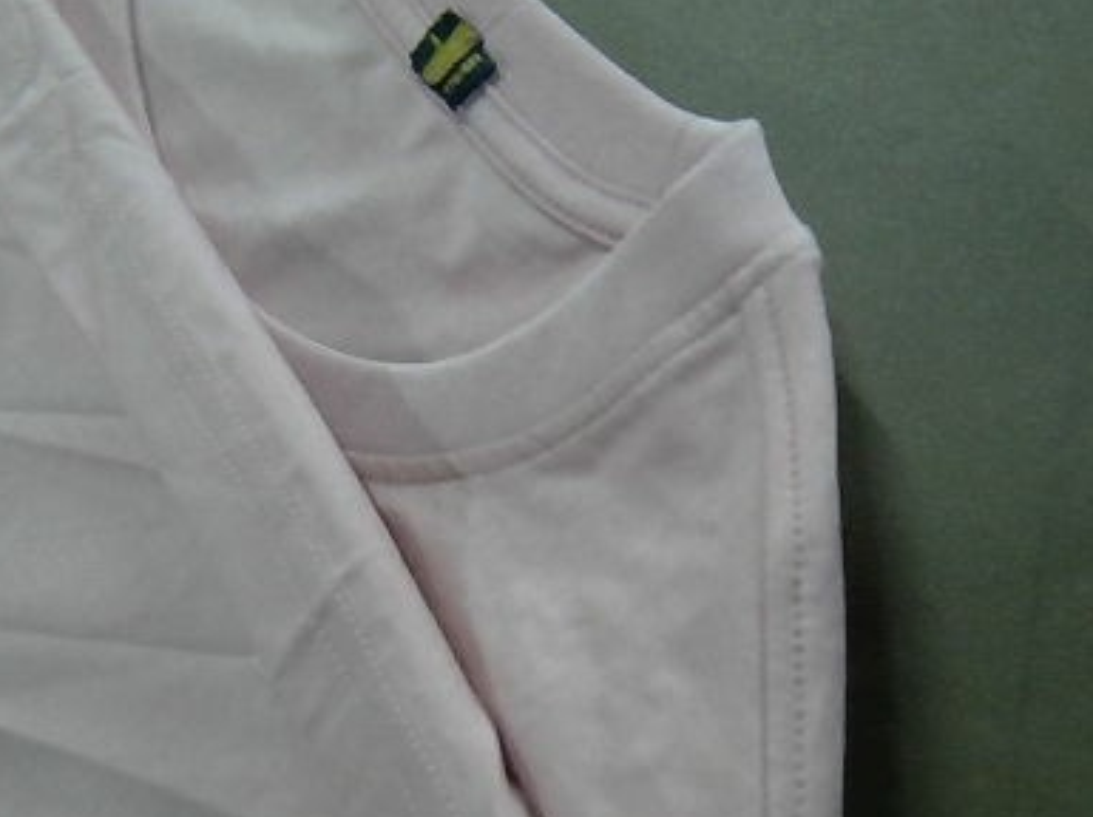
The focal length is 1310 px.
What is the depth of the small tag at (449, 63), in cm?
22.1
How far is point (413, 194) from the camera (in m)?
0.233
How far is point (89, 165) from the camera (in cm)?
25.2
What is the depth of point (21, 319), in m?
0.254
